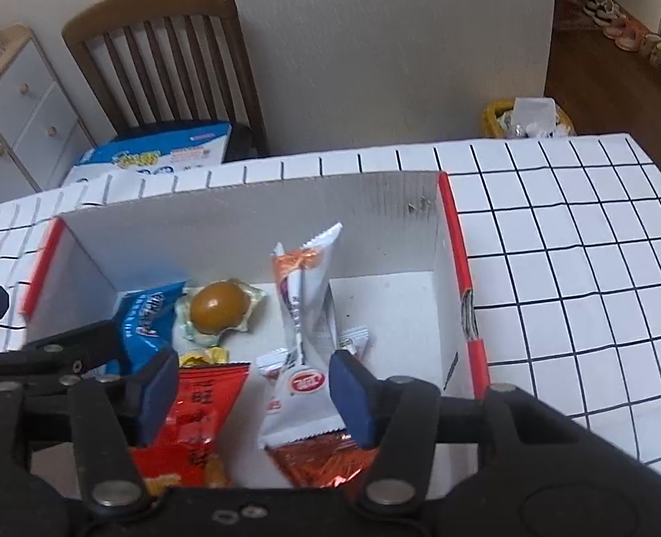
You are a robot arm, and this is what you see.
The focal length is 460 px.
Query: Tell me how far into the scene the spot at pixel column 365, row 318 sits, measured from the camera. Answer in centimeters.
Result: Around 34.3 cm
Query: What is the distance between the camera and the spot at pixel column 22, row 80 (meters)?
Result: Around 0.805 m
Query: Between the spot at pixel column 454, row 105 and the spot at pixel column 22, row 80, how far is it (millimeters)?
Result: Around 1081 mm
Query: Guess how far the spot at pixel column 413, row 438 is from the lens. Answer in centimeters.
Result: Around 7.5 cm
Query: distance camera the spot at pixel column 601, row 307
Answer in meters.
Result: Around 0.324 m
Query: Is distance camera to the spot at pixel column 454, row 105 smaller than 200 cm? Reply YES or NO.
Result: YES
